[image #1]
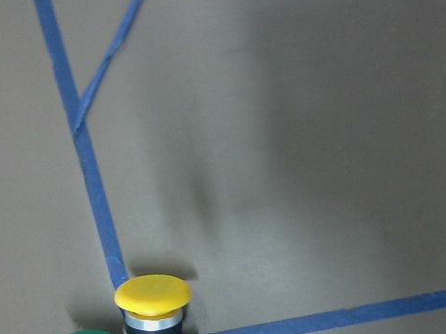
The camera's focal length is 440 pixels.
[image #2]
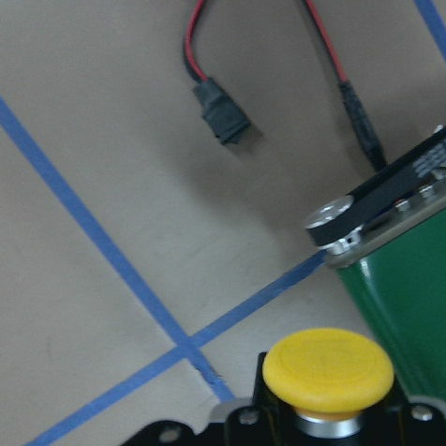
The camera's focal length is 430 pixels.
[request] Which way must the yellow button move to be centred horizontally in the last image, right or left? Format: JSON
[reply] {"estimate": "left"}
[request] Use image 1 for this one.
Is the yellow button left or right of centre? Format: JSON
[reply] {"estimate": "left"}
